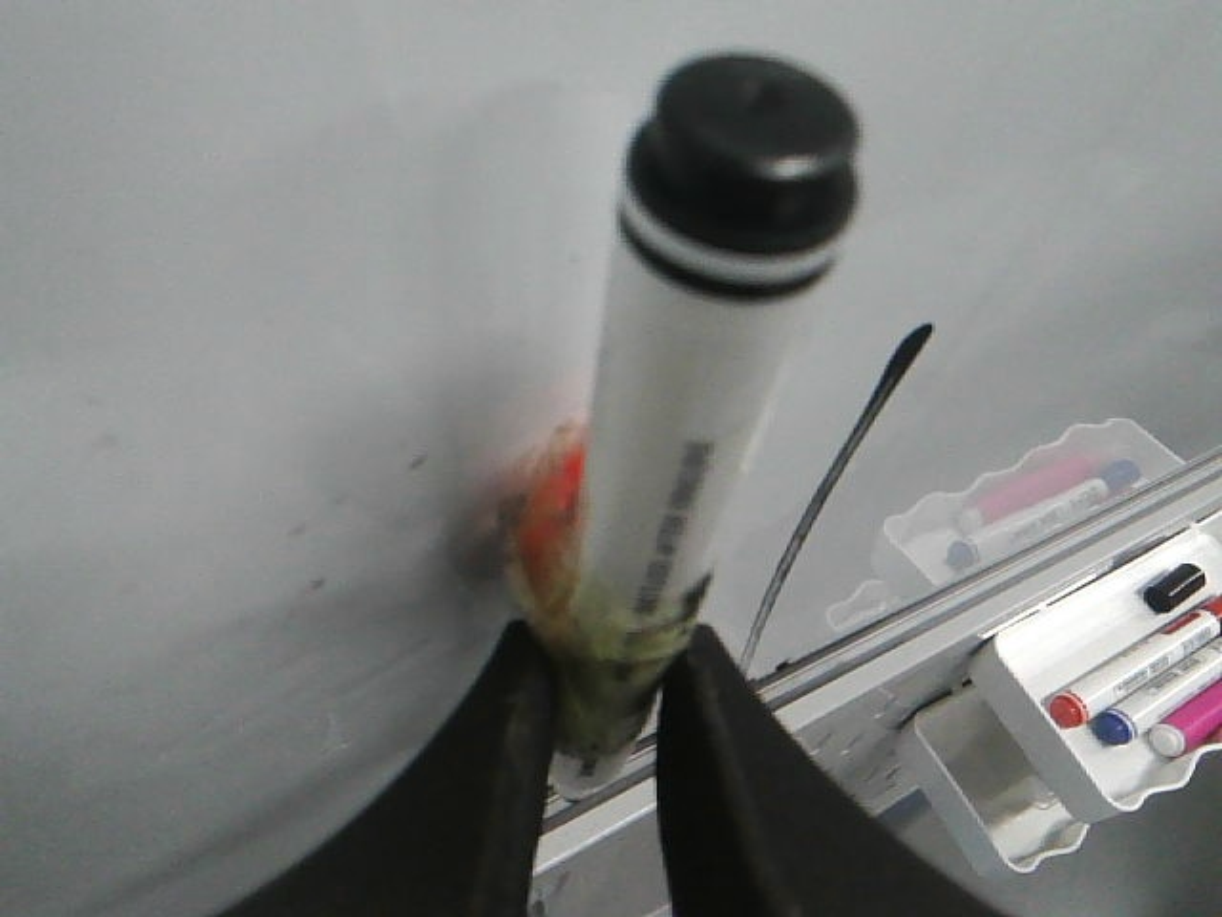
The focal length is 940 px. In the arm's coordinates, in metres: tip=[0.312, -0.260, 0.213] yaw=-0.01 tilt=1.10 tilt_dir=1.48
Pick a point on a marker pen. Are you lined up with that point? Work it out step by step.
Marker pen: at (739, 190)
Going straight down, the gripper lands at: (609, 688)
Gap right in the picture ≈ -0.007 m, ignoring height (the point only appears right of the landing spot because of the viewpoint)
Gap up in the picture ≈ -0.002 m
Picture right, in the arm's axes = (cos(yaw), sin(yaw)) = (cos(-0.01), sin(-0.01)) = (1.000, -0.010)
Picture up, in the arm's axes = (-sin(yaw), cos(yaw)) = (0.010, 1.000)
Move = gap right * picture right + gap up * picture up = -0.007 * (1.000, -0.010) + (-0.002) * (0.010, 1.000) = (-0.007, -0.002) m
Target = tip + move = (0.312, -0.260) + (-0.007, -0.002) = (0.305, -0.262) m
Distance to move = sqrt((-0.007)^2 + (-0.002)^2) = 0.007 m
Lined up (within 0.02 m)? 0.007 < 0.02, so yes
